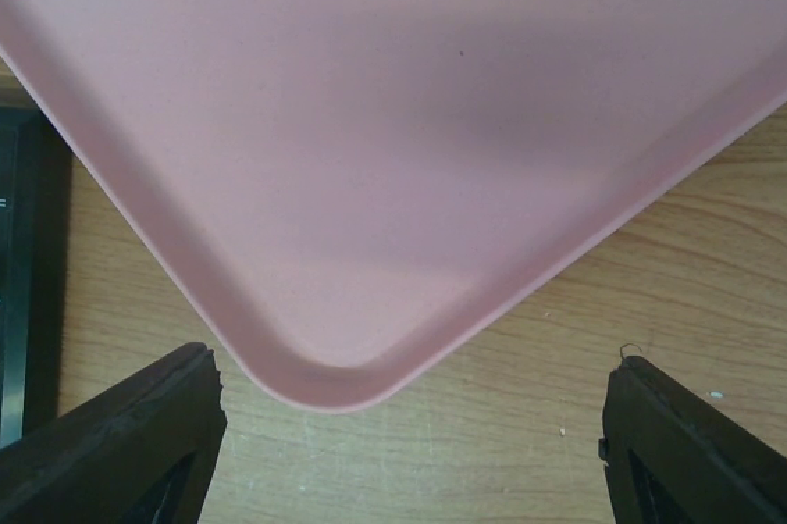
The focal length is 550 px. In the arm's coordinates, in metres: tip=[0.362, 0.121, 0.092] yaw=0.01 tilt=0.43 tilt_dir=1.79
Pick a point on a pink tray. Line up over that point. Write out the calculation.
Pink tray: at (369, 89)
Where the gripper would land: (442, 289)
Offset right in the picture ~ -0.023 m
Offset up in the picture ~ 0.063 m
Picture right, in the arm's axes = (cos(yaw), sin(yaw)) = (cos(0.01), sin(0.01)) = (1.000, 0.010)
Picture up, in the arm's axes = (-sin(yaw), cos(yaw)) = (-0.010, 1.000)
Move = offset right * picture right + offset up * picture up = -0.023 * (1.000, 0.010) + 0.063 * (-0.010, 1.000) = (-0.024, 0.063) m
Goal = tip + move = (0.362, 0.121) + (-0.024, 0.063) = (0.338, 0.184) m
Distance to move = sqrt((-0.024)**2 + 0.063**2) = 0.067 m
Already lined up (within 0.02 m)? 0.067 >= 0.02, so no
